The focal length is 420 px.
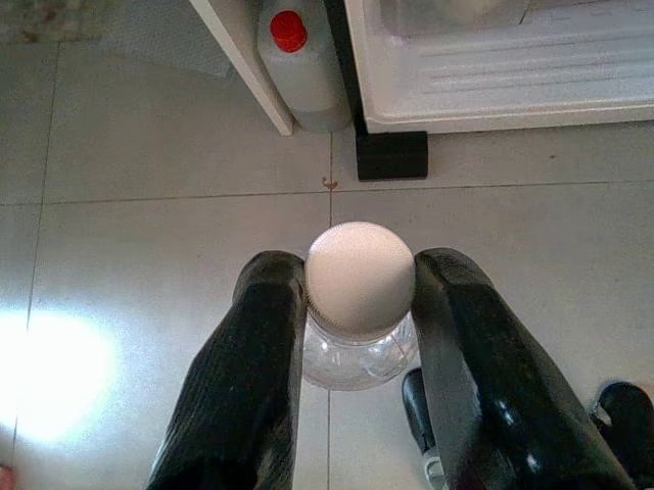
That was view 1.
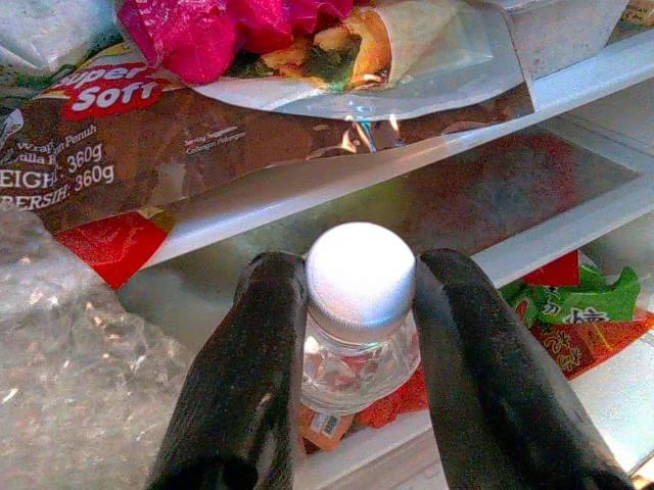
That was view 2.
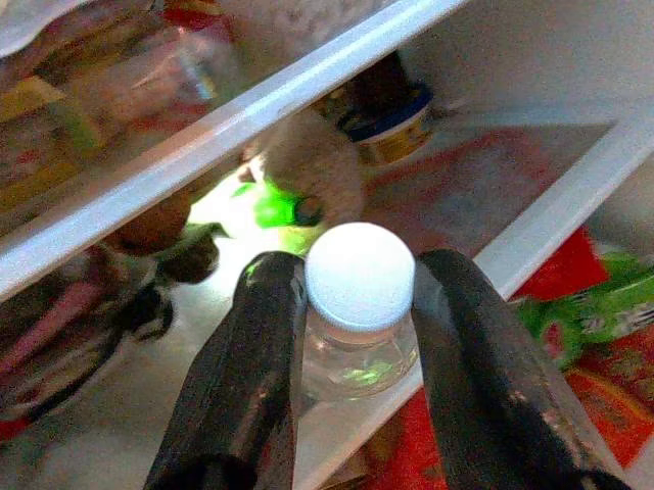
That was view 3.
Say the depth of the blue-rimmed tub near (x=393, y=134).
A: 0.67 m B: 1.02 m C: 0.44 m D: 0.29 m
C
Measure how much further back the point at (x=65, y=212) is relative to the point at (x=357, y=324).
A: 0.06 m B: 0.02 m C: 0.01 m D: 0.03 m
D
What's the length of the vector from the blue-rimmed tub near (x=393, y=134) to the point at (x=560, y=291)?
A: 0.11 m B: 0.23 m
B
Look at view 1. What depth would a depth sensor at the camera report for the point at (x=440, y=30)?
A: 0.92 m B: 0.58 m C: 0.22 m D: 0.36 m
B
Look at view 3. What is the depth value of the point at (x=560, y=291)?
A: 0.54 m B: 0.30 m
B
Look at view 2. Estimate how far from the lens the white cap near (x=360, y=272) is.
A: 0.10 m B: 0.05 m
A
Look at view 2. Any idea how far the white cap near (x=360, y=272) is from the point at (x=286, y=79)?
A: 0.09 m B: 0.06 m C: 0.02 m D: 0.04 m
A
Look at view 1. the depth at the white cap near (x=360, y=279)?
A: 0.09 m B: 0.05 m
A
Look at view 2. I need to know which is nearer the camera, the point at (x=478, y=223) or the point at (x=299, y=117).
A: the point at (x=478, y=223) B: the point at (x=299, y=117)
B
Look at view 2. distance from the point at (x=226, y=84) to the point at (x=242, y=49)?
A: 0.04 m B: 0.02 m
B
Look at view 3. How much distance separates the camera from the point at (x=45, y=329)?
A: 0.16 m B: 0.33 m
B
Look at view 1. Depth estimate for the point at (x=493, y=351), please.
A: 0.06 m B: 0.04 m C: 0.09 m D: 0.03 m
A
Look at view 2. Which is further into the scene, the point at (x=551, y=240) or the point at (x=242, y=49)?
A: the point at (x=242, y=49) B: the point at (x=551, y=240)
B
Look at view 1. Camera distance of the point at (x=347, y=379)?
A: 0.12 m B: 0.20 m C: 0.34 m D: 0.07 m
A
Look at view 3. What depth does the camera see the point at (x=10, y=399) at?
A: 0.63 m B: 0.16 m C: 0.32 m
C
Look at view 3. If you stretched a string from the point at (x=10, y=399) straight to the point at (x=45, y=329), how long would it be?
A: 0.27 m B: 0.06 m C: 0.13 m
B
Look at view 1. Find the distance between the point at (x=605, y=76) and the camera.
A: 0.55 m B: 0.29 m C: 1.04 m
A
